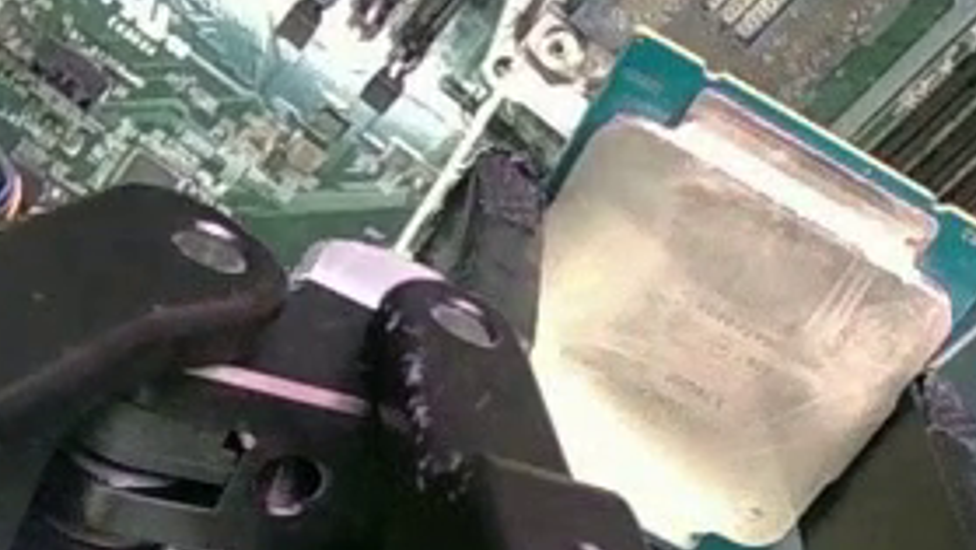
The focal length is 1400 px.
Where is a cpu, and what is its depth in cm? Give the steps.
Location: (736, 331)
Edge pixels: (543, 217), (887, 419)
Size in the image = sqrt((887 - 543)**2 + (419 - 217)**2) = 399 px
Actual size ~ 4.3 cm
Distance = focal length * actual size / size in the image = 1400 * 4.3 / 399 = 15.1 cm
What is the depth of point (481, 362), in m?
0.11
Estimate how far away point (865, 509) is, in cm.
14.7
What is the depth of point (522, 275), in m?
0.13
